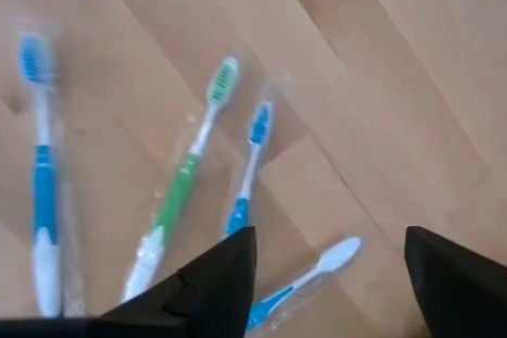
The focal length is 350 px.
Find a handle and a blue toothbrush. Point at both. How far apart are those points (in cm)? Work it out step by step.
Handle: pixel (185, 177), depth ~ 23.0 cm
Blue toothbrush: pixel (262, 125), depth ~ 23.6 cm
Difference in the image plane ~ 6.1 cm
Depth difference = 23.6 - 23.0 = 0.6 cm
Straight-line distance = sqrt(difference in the image plane**2 + depth difference**2) = sqrt(6.1**2 + 0.6**2) = 6.1 cm
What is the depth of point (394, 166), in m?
0.25
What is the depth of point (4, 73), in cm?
21.2
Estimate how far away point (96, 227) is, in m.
0.23
